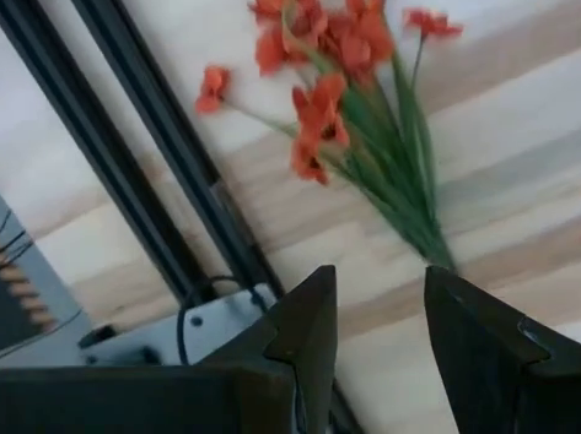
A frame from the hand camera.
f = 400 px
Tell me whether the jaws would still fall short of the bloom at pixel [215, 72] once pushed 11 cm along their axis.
yes

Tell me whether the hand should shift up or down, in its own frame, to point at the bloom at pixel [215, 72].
Go up.

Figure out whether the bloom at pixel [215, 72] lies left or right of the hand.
Hmm, left.

